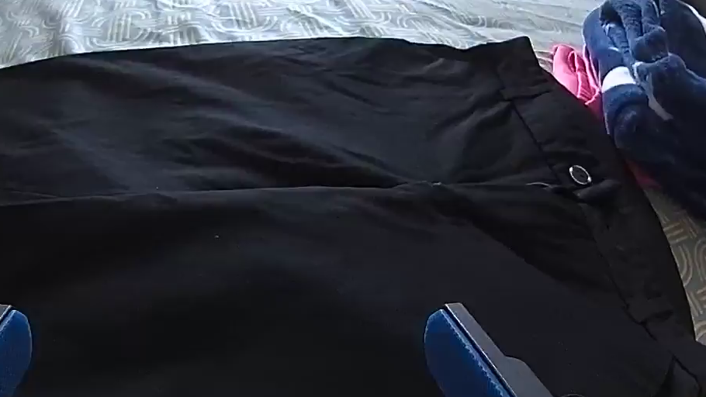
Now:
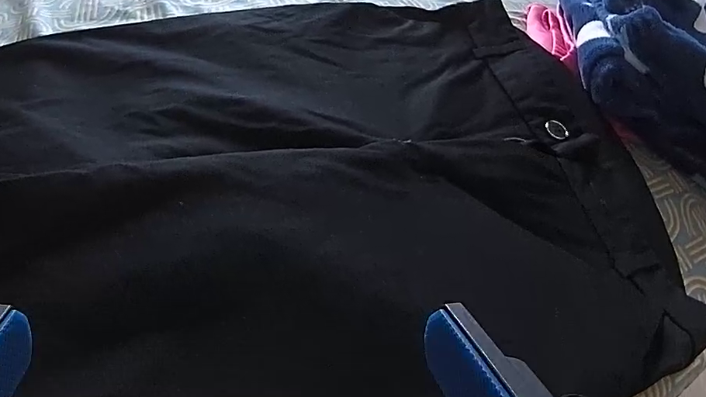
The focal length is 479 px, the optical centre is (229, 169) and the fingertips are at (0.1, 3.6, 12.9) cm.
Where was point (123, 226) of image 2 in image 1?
[154, 255]
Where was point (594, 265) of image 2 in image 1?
[608, 309]
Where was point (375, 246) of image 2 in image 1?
[402, 287]
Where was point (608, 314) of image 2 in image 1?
[620, 357]
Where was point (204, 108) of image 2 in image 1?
[236, 139]
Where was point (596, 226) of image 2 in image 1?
[612, 271]
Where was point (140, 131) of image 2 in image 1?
[172, 159]
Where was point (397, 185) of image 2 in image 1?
[424, 227]
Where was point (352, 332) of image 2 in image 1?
[375, 368]
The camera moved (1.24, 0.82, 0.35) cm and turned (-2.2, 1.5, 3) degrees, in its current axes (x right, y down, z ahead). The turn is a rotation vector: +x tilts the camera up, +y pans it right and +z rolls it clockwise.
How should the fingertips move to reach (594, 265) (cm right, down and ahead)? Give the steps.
Match in image 1: (608, 309)
Lens distortion: too large to triangulate
Depth by eye ≈ 21.1 cm
Right of the camera ≈ 20.9 cm
Down from the camera ≈ 5.5 cm
Offset = (right, down, depth) − fingertips = (20.9, 5.5, 21.1) − (0.1, 3.6, 12.9) = (20.8, 1.9, 8.2) cm
Is that point where the fingertips would close? no
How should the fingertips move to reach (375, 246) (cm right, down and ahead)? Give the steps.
Match in image 1: (402, 287)
Lens distortion: too large to triangulate
Depth by eye ≈ 22.9 cm
Right of the camera ≈ 7.3 cm
Down from the camera ≈ 3.9 cm
Offset = (right, down, depth) − fingertips = (7.3, 3.9, 22.9) − (0.1, 3.6, 12.9) = (7.2, 0.3, 10.0) cm
Is that point where the fingertips would close? no
